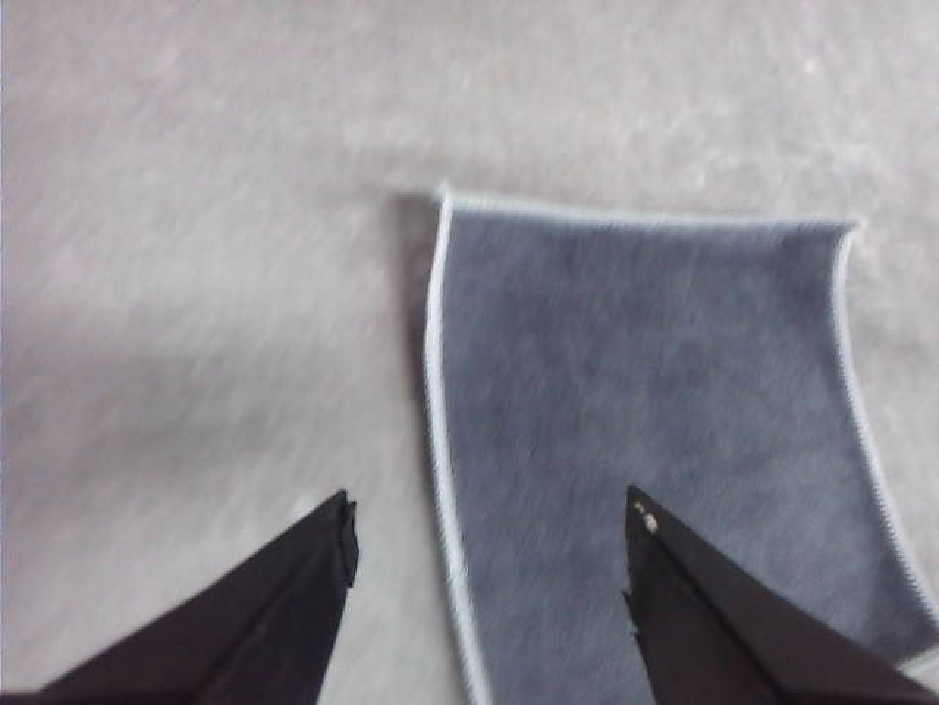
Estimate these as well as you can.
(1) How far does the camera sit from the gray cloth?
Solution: The depth is 28 centimetres.
